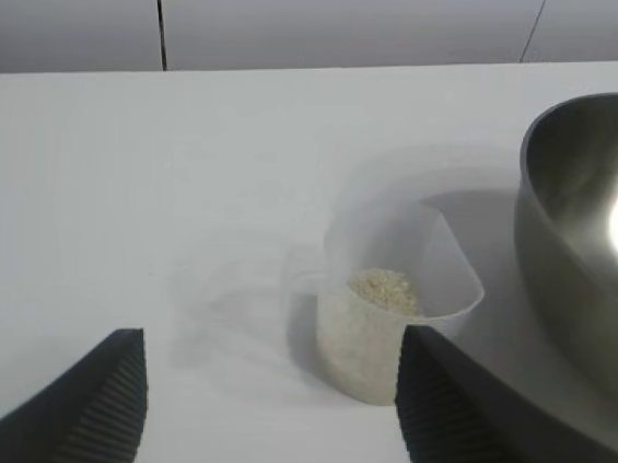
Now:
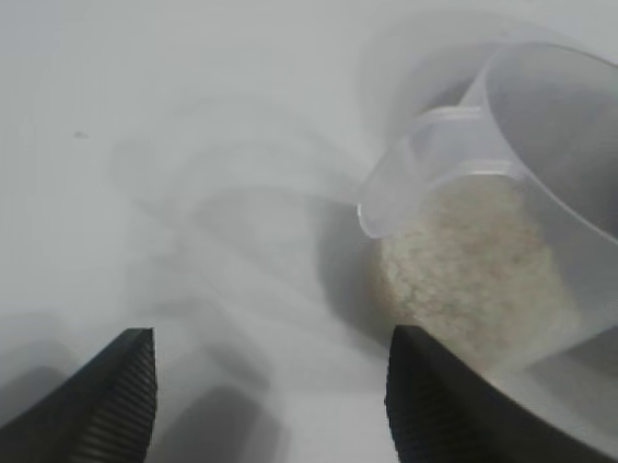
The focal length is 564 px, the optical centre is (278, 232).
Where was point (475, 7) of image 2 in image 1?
[433, 143]
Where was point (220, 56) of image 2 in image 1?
[238, 209]
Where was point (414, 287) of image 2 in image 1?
[330, 343]
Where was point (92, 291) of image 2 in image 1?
[154, 356]
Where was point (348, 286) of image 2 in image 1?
[305, 346]
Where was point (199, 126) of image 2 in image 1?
[221, 256]
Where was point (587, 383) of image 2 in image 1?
hidden
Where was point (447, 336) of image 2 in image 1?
[351, 370]
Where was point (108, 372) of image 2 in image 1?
on the gripper
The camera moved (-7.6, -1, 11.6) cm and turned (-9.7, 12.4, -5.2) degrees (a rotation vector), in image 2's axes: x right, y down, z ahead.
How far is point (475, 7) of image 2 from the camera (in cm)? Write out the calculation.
Match in image 1: (433, 143)
Lens distortion: small
Without the rotation = (433, 143) rotated by (9.7, -12.4, 5.2) degrees = (322, 56)
Parallax in x = 322 - 475 = -153 px
Pixels from centre = 322 - 278 = 44 px
Depth = (focal length · move right - pixels from centre · move ahead) / parallax = (564 · (-7.6) - 44 · 11.6) / (-153) = (-4286.4 - 510.4) / (-153) = -4796.8 / (-153) = 31.4 cm
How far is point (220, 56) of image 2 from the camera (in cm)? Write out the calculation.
Match in image 1: (238, 209)
Lens distortion: small
Without the rotation = (238, 209) rotated by (9.7, -12.4, 5.2) degrees = (116, 99)
Parallax in x = 116 - 220 = -104 px
Pixels from centre = 116 - 278 = -162 px
Depth = (focal length · move right - pixels from centre · move ahead) / parallax = (564 · (-7.6) - (-162) · 11.6) / (-104) = (-4286.4 - (-1879.2)) / (-104) = -2407.2 / (-104) = 23.1 cm
